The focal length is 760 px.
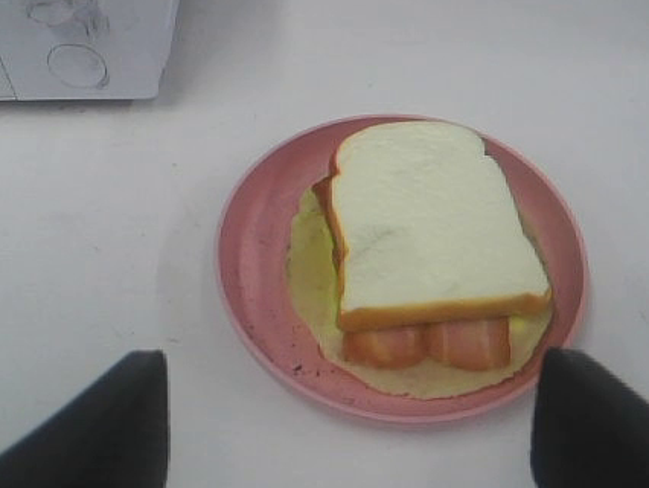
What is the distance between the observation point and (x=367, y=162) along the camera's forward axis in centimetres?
43.2

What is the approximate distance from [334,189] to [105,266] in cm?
14.5

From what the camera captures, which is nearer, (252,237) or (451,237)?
(451,237)

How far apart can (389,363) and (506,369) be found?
61 millimetres

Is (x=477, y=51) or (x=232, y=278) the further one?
(x=477, y=51)

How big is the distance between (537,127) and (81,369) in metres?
0.332

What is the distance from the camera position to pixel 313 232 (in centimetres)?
43.4

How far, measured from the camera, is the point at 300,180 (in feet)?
1.563

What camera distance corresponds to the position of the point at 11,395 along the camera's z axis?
0.406m

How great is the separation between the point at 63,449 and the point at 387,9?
56.3 cm

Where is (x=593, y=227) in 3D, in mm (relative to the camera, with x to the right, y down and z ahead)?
(168, -10, 471)

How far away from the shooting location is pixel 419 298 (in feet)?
1.239

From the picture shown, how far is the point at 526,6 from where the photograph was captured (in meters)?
0.609

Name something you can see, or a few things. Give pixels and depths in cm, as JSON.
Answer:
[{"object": "sandwich", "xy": [430, 244], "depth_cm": 39.7}, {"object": "round pink plate", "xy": [255, 267], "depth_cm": 44.2}]

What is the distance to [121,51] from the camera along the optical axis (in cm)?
48.2

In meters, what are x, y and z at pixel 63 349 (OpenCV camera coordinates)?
(-0.140, 0.057, 0.421)

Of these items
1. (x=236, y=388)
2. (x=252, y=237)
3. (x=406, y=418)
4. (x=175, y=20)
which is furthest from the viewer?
(x=175, y=20)

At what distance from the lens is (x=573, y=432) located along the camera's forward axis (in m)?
0.104
